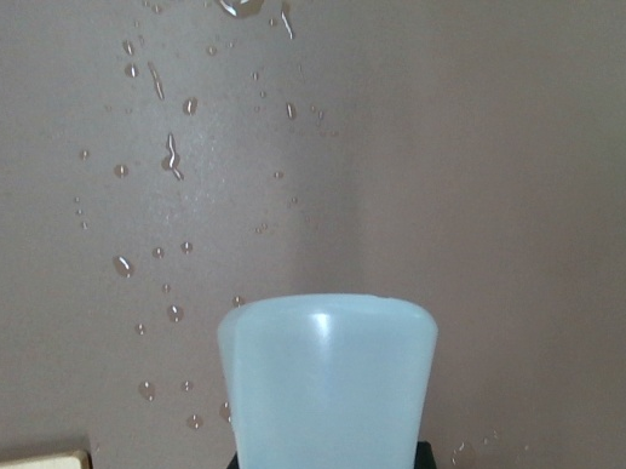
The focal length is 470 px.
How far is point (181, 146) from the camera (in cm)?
35.9
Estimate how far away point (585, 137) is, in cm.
42.9
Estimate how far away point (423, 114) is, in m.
0.398
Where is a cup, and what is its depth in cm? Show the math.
Position in the image: (327, 372)
Edges: (236, 438), (417, 438)
Apparent size = 417 − 236 = 181 px
True size ≈ 5.2 cm
Distance = focal length × true size ÷ apparent size = 470 × 5.2 ÷ 181 = 13.5 cm
